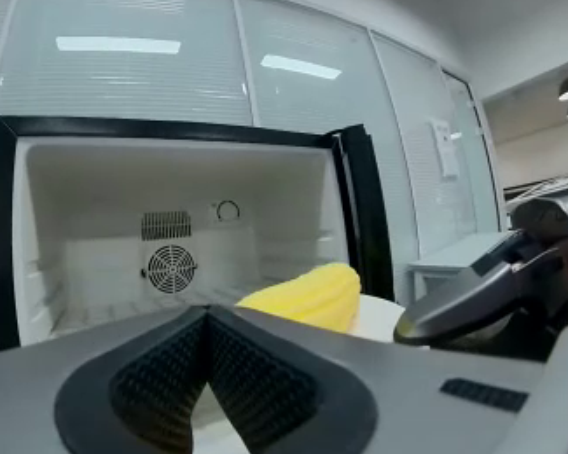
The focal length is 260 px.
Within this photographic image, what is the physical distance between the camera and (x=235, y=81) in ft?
3.33

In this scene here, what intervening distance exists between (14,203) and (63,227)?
0.20 m

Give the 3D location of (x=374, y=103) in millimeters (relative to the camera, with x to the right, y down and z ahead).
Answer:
(593, -734, 1555)

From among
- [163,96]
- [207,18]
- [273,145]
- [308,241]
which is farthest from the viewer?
[207,18]

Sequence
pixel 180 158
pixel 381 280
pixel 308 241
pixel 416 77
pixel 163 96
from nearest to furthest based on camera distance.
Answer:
1. pixel 180 158
2. pixel 381 280
3. pixel 308 241
4. pixel 163 96
5. pixel 416 77

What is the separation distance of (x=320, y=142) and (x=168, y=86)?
81.3 centimetres

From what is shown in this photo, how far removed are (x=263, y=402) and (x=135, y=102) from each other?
100.0cm

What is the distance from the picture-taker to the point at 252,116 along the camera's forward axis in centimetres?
105.4

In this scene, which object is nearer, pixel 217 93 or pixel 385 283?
pixel 385 283

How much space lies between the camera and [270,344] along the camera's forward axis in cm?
8.5

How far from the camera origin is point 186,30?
0.90 metres

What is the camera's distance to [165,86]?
2.751 feet

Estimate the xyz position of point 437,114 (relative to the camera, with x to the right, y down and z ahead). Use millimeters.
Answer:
(1344, -882, 2079)

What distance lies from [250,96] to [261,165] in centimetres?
86.3

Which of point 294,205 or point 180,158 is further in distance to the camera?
point 294,205

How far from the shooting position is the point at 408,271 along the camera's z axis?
1595 mm

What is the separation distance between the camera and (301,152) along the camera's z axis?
329 mm

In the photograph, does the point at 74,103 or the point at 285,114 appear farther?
the point at 285,114

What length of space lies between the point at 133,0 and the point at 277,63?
2.464 feet

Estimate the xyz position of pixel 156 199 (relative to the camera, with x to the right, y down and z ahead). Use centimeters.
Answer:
(-20.7, -4.1, 39.5)

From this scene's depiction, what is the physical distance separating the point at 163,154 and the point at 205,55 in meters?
0.99

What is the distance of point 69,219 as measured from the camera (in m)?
0.31

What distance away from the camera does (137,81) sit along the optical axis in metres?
0.78
